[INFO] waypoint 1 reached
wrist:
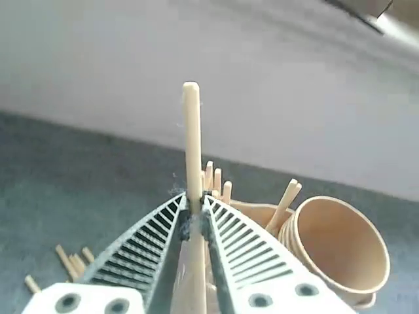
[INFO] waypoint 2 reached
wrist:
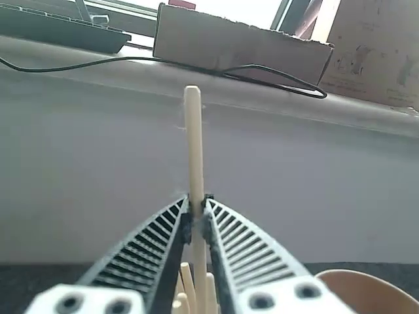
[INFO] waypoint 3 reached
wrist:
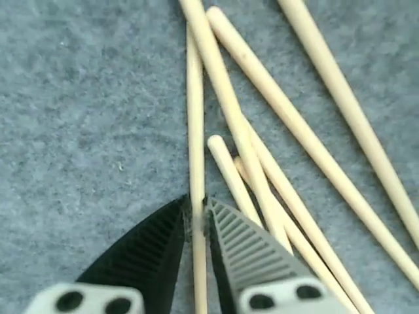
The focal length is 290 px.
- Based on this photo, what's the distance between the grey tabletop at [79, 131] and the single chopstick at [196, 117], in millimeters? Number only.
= 42
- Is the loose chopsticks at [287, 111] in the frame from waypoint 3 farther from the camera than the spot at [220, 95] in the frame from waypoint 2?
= No
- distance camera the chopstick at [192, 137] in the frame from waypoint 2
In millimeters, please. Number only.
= 117
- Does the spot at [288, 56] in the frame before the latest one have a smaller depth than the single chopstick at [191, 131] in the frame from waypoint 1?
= No
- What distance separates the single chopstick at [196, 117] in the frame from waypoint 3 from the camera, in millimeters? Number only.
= 100
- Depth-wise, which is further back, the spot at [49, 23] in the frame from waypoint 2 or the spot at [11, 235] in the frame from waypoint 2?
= spot at [11, 235] in the frame from waypoint 2
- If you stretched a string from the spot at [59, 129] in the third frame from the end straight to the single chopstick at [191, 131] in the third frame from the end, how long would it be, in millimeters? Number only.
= 381
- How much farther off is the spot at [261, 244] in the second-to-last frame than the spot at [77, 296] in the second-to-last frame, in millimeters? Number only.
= 20
